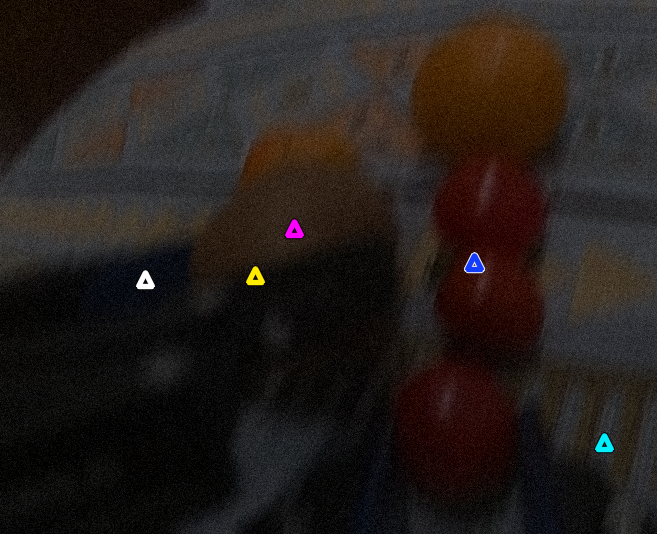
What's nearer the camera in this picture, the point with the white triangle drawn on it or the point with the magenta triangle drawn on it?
the point with the magenta triangle drawn on it
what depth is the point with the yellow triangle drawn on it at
9.8 centimeters
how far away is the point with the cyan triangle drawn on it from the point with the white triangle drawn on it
13.0 centimeters
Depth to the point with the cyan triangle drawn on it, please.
10.9 centimeters
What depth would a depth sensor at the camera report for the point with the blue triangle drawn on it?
12.6 centimeters
